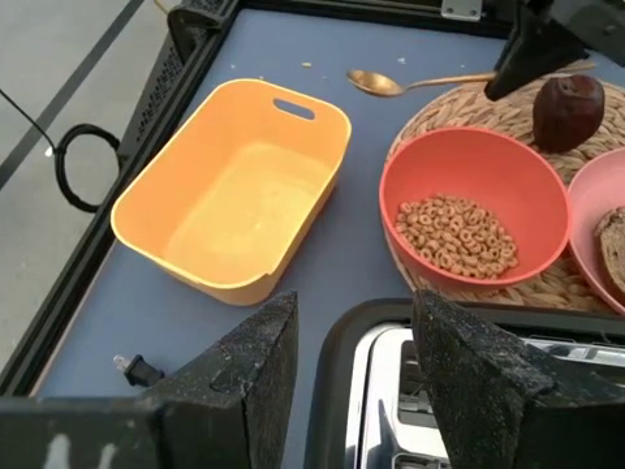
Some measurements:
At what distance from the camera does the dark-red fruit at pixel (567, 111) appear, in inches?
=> 14.9in
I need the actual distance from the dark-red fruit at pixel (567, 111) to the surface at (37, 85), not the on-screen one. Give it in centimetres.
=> 209.3cm
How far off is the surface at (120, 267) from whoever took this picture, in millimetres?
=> 409mm
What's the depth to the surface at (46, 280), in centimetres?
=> 135.7cm
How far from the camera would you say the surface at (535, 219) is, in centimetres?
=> 35.2cm
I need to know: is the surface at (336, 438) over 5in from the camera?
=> yes
